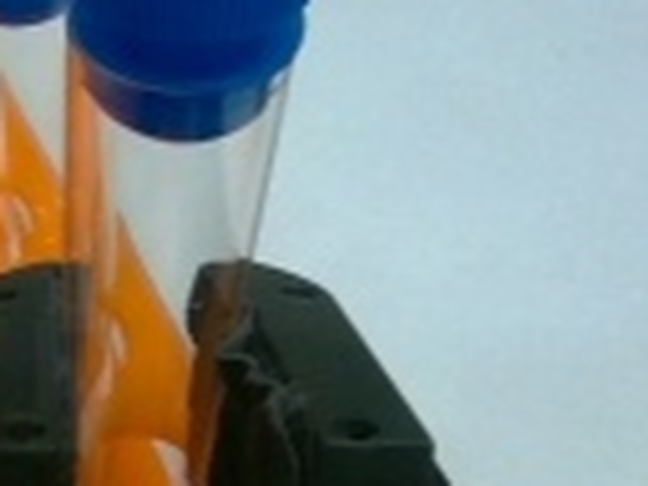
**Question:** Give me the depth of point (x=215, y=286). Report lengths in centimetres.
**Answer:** approx. 7.2 cm

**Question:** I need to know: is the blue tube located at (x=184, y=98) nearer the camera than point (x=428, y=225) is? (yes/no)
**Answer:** yes

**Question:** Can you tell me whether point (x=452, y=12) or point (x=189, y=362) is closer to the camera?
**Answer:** point (x=189, y=362)

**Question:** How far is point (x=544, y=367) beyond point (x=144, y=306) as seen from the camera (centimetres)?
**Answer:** approx. 12.7 cm

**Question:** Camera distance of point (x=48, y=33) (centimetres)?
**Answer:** approx. 7.3 cm

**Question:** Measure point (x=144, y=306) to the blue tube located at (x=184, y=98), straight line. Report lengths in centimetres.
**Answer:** approx. 1.7 cm

